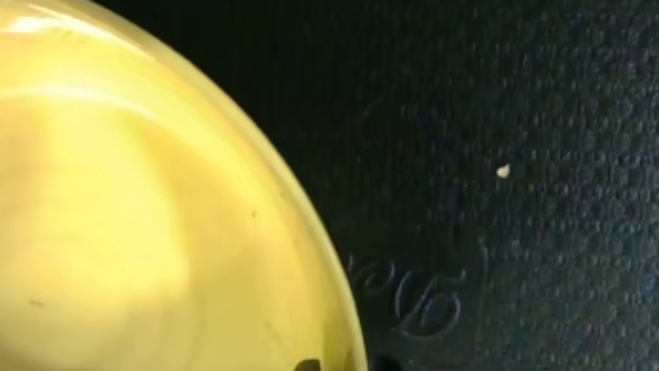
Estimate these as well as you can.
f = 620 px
point (322,190) z-depth ... 12.8 cm.
point (173,330) distance to camera ... 12.2 cm.
point (322,190) distance from point (595,271) ... 5.7 cm.
estimated depth of point (184,269) ... 12.1 cm.
